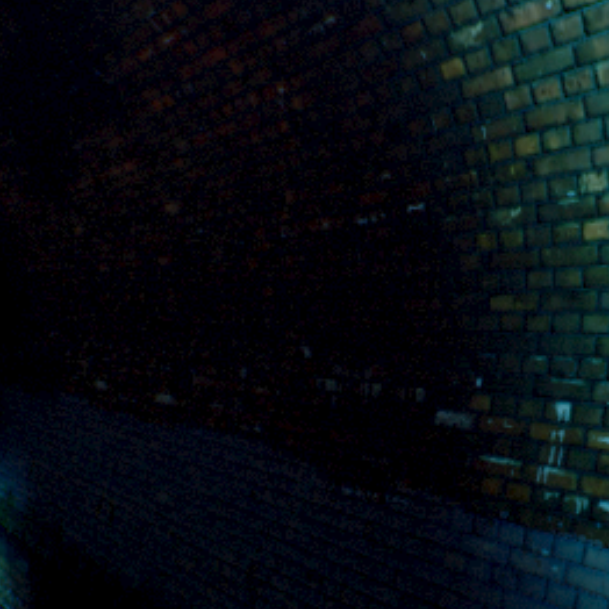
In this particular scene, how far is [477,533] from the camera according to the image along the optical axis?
3177 mm

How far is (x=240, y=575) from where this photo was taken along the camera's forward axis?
15.7 feet

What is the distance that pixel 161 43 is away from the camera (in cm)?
494

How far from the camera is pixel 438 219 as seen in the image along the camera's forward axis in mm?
3639

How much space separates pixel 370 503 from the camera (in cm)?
387

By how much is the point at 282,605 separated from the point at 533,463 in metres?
2.03

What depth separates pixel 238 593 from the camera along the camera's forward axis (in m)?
4.75

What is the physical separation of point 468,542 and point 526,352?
0.91 metres

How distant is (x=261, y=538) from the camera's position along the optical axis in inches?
185

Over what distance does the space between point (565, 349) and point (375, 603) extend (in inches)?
65.8

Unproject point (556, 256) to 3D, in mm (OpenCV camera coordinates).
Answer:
(1070, -196, 3028)

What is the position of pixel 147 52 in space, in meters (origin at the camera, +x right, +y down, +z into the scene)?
(-0.86, -1.48, 5.13)

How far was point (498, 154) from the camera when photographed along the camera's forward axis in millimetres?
3224

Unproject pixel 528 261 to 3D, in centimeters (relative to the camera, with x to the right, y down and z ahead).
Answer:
(99, -18, 316)

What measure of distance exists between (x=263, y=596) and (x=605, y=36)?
3570mm

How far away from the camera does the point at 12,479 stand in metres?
9.43
